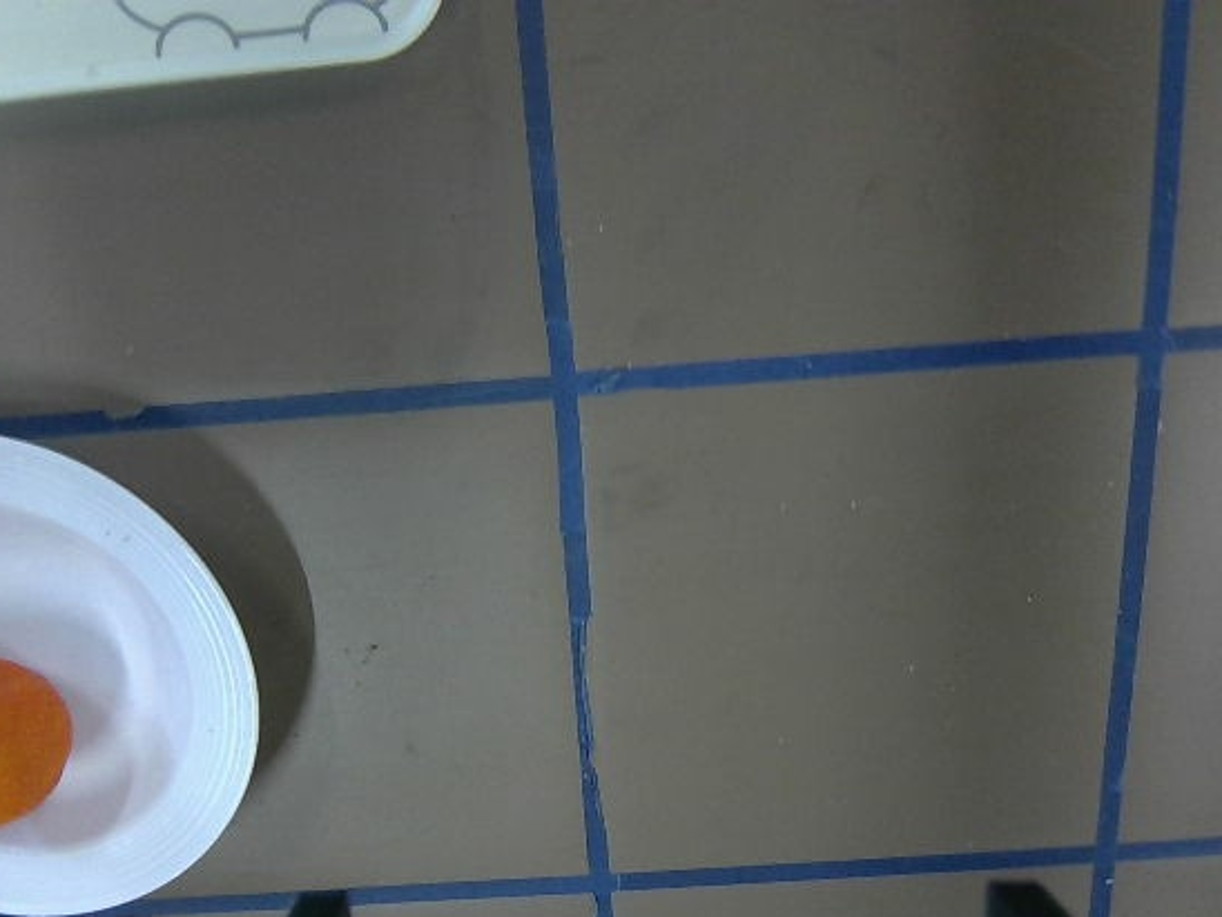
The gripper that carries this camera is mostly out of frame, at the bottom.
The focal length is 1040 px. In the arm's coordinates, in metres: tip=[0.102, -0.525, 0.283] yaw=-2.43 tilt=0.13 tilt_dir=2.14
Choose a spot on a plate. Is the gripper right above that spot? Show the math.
Plate: at (7, 552)
Going straight down, the gripper lands at: (625, 509)
Error right in the image ≈ -0.260 m
Error up in the image ≈ -0.009 m
Image right, in the arm's axes = (cos(yaw), sin(yaw)) = (cos(-2.43), sin(-2.43)) = (-0.757, -0.653)
Image up, in the arm's axes = (-sin(yaw), cos(yaw)) = (0.653, -0.757)
Move = error right · image right + error up · image up = -0.260 · (-0.757, -0.653) + (-0.009) · (0.653, -0.757) = (0.191, 0.177) m
Target = tip + move = (0.102, -0.525) + (0.191, 0.177) = (0.293, -0.348) m
Length of the move = √(0.191² + 0.177²) = 0.260 m
Lined up (within 0.02 m)? 0.260 ≥ 0.02, so no
